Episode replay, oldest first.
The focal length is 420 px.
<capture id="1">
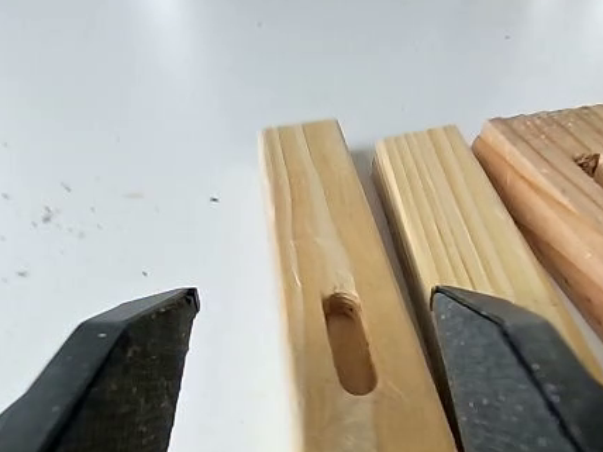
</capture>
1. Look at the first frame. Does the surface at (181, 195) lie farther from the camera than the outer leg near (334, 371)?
Yep
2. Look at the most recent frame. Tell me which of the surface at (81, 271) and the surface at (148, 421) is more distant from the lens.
surface at (81, 271)
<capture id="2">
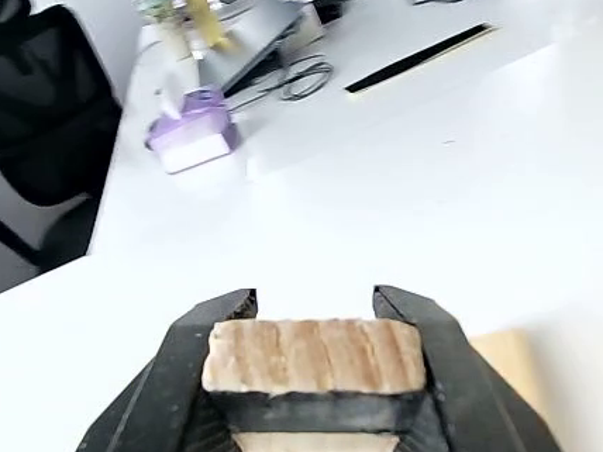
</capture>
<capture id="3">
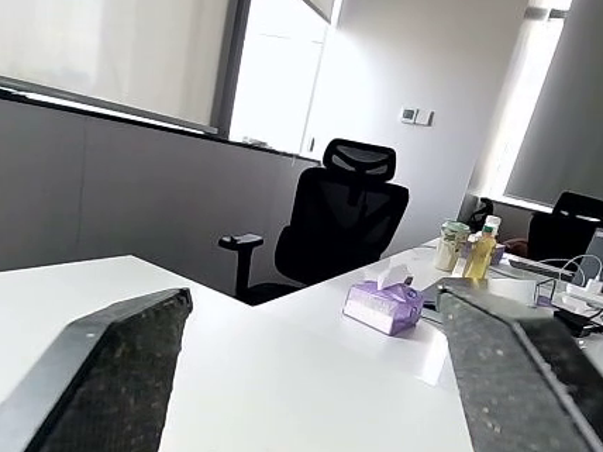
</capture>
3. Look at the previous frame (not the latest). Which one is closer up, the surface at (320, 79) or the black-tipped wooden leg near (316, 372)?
black-tipped wooden leg near (316, 372)
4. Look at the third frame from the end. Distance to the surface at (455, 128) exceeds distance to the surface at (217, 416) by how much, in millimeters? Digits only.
71
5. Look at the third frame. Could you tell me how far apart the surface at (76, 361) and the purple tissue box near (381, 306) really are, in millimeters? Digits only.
653
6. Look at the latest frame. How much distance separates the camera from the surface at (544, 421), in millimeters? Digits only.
57
